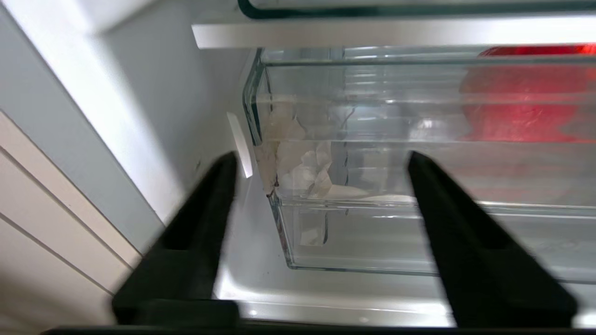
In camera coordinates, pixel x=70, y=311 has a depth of 32 centimeters.
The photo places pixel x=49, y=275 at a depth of 27 centimeters.
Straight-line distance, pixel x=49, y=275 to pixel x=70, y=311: 7 centimeters.
